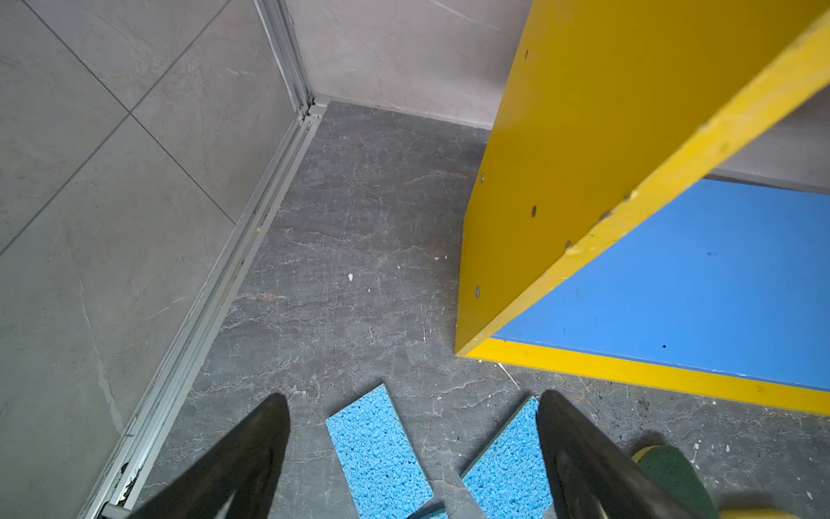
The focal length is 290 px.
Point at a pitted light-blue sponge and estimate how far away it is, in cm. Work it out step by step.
Pixel: (390, 489)
Edges: (344, 473), (410, 444)
Span in the image = √((410 − 344)² + (473 − 444)²) = 72 px
Physical span ≈ 7.5 cm
Depth = focal length × physical span ÷ span in the image = 290 × 7.5 ÷ 72 = 30.2 cm
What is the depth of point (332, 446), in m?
0.34
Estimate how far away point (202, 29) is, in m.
0.37
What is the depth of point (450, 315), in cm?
40.3
